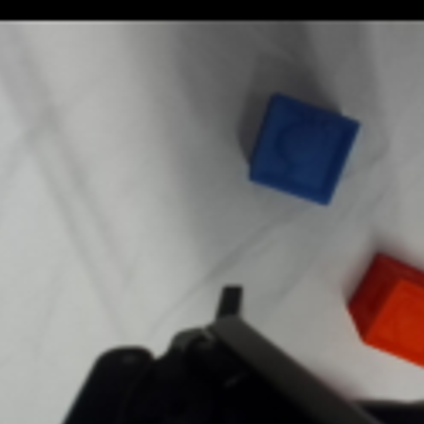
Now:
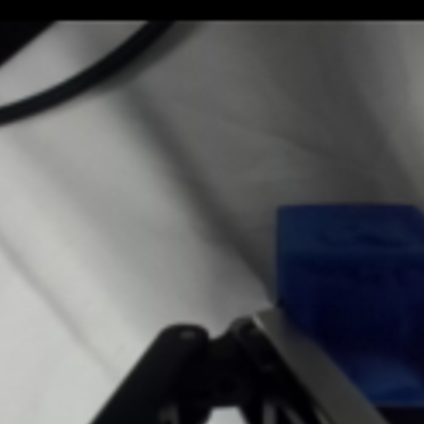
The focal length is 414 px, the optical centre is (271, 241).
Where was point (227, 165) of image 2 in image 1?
[247, 58]
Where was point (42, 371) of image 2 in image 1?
[90, 163]
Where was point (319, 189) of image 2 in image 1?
[295, 88]
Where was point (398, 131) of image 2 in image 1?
[344, 66]
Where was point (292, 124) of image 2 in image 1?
[289, 45]
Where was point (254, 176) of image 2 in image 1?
[261, 69]
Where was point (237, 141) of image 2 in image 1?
[257, 46]
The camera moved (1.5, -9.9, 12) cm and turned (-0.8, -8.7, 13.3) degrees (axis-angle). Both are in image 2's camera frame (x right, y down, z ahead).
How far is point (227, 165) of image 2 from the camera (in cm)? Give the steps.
Same point in image 1: (247, 58)
Lens distortion: small
Without the rotation = (247, 58) rotated by (0.8, 8.7, -13.3) degrees = (267, 55)
Shift in y = 55 − 165 = -110 px
Pixels from centre = 55 − 241 = -186 px
Depth = (focal length × move down − pixels from centre × move ahead) ÷ shift = (414 × (-9.9) − (-186) × 12) ÷ (-110) = (-4098.6 − (-2232)) ÷ (-110) = -1866.6 ÷ (-110) = 17.0 cm
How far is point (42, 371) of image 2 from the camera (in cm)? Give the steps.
Same point in image 1: (90, 163)
Lens distortion: small
Without the rotation = (90, 163) rotated by (0.8, 8.7, -13.3) degrees = (147, 196)
Shift in y = 196 − 371 = -175 px
Pixels from centre = 196 − 241 = -45 px
Depth = (focal length × move down − pixels from centre × move ahead) ÷ shift = (414 × (-9.9) − (-45) × 12) ÷ (-175) = (-4098.6 − (-540)) ÷ (-175) = -3558.6 ÷ (-175) = 20.3 cm
